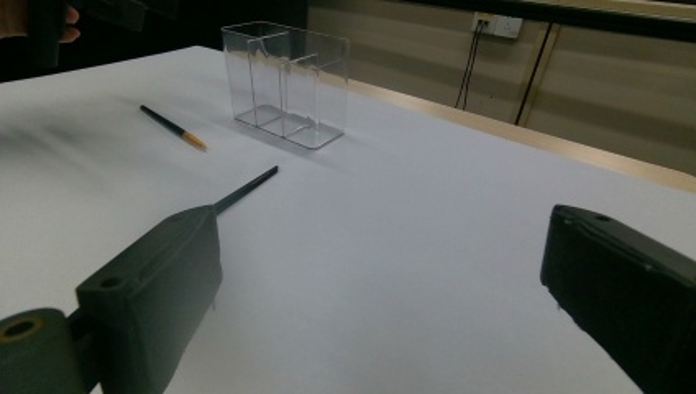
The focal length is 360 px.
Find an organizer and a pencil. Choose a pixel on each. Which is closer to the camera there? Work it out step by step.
Organizer: pixel (283, 97), depth ≈ 35.4 cm
Pencil: pixel (163, 120), depth ≈ 39.6 cm
Comparison: 35.4 < 39.6
Answer: organizer
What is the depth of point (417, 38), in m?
1.475
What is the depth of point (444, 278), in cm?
23.7
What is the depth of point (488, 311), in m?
0.217
